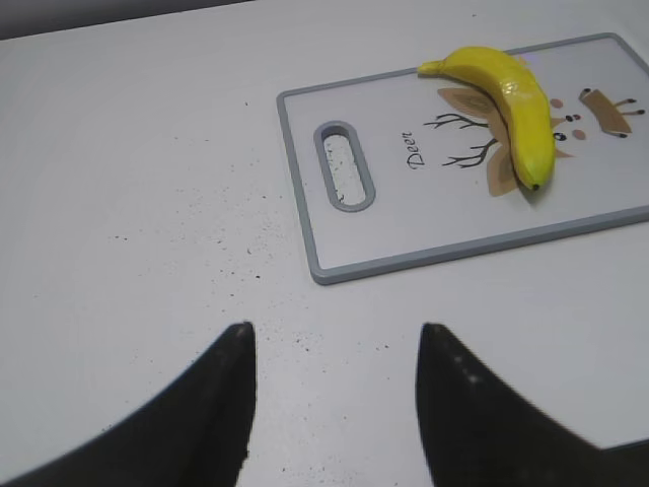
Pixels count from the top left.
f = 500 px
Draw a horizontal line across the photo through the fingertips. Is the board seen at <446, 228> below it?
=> No.
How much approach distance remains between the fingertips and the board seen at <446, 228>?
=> 25.8 centimeters.
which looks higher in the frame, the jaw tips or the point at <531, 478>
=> The jaw tips.
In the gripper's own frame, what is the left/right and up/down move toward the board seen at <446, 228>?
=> Right by 8.8 centimeters / down by 6.1 centimeters.
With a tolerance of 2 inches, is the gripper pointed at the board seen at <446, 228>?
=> No.
